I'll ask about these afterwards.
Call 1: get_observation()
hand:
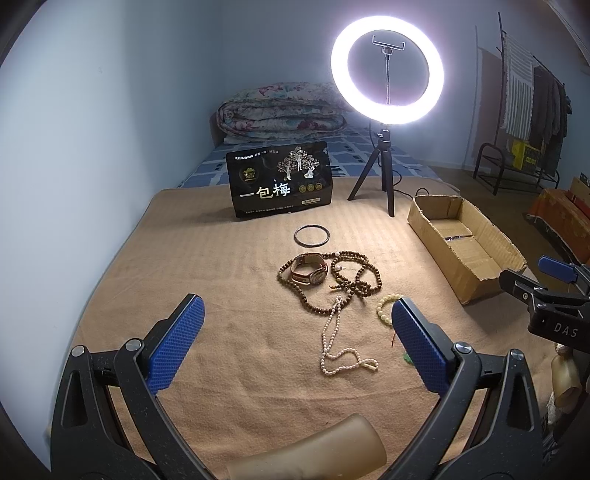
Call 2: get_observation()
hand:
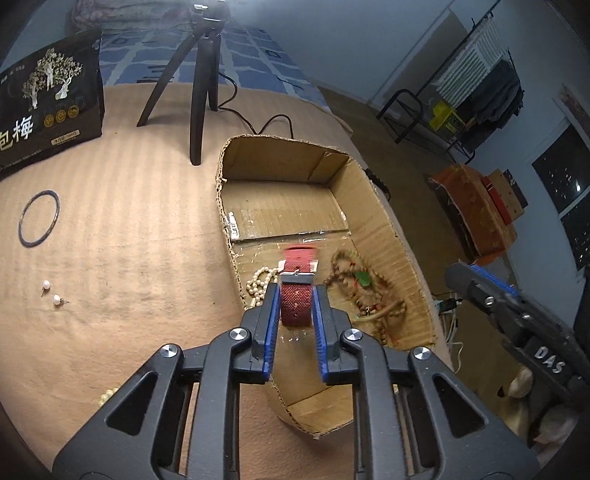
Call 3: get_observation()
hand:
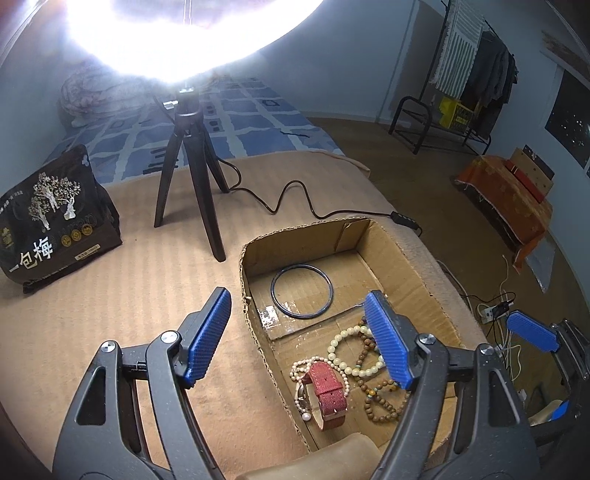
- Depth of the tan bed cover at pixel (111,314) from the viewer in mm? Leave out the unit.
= 191
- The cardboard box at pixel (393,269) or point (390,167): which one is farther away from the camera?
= point (390,167)
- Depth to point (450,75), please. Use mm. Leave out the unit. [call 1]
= 1250
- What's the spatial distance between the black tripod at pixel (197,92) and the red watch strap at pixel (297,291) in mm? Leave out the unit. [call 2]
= 233
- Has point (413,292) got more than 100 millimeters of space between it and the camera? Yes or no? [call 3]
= yes
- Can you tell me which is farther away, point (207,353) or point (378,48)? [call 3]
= point (378,48)
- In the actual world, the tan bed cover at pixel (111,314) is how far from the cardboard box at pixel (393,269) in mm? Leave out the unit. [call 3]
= 345
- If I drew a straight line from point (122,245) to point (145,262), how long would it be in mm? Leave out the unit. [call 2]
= 30
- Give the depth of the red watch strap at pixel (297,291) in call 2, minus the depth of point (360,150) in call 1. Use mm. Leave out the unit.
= -882
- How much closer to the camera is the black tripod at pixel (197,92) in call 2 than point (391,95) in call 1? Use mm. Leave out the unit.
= 198
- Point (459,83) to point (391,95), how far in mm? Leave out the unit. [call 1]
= 1844
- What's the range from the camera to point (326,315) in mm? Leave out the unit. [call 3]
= 239
